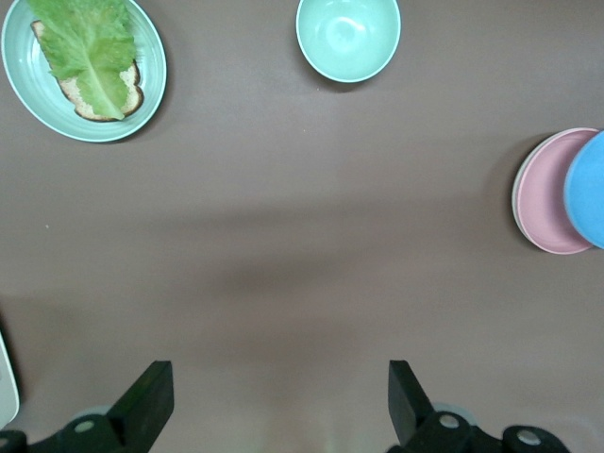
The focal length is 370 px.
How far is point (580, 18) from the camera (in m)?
0.53
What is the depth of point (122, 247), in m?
0.56
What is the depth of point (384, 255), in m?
0.60
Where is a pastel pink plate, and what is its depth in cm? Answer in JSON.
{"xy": [538, 193], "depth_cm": 58.6}
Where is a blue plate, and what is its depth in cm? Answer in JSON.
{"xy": [36, 89], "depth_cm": 47.7}
